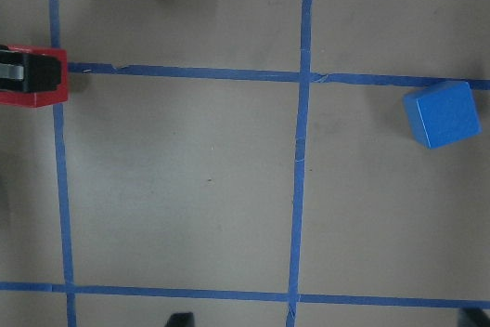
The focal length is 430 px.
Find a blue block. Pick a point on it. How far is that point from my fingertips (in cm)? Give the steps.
Where the fingertips would meet: pixel (323, 320), depth ≈ 16.0 cm
Blue block: pixel (443, 114), depth ≈ 38.5 cm
Forward = object depth - fingertip depth = 38.5 - 16.0 = 22.5 cm
Right of the fingertips ≈ 12.4 cm
Down from the fingertips ≈ -10.2 cm
Total distance = √(forward² + right² + down²) = √(22.5² + 12.4² + (-10.2)²) = 27.6 cm
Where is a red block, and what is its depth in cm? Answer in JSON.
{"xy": [41, 99], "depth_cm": 36.1}
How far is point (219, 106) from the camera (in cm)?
43.3
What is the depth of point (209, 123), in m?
0.436
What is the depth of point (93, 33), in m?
0.419
